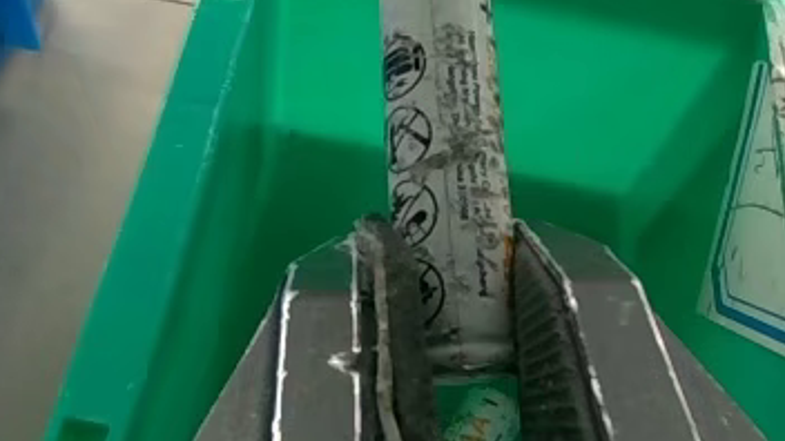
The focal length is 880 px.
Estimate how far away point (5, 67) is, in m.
0.24
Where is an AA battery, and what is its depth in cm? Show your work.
Position in the image: (447, 174)
Opposite edges: (389, 174), (505, 163)
Span in the image = √((505 − 389)² + (174 − 163)²) = 117 px
Actual span ≈ 1.3 cm
Distance from the camera = focal length × actual span / span in the image = 880 × 1.3 / 117 = 9.8 cm
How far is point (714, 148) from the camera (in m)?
0.18
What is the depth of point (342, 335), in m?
0.07
